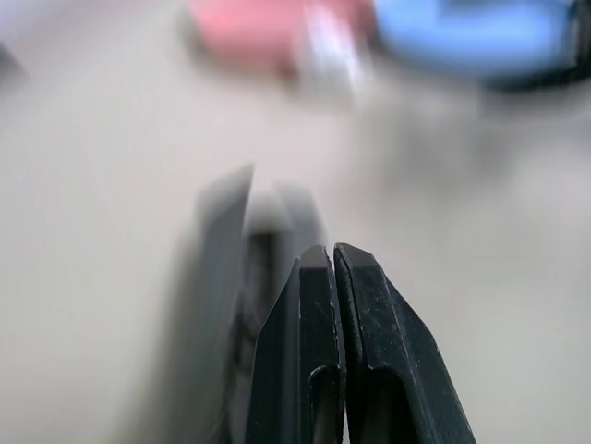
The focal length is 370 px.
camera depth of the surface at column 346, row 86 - 32.3 centimeters
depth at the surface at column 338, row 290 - 7.5 centimeters
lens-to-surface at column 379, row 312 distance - 6.6 centimeters
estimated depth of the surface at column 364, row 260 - 8.0 centimeters
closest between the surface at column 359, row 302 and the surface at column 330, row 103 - the surface at column 359, row 302
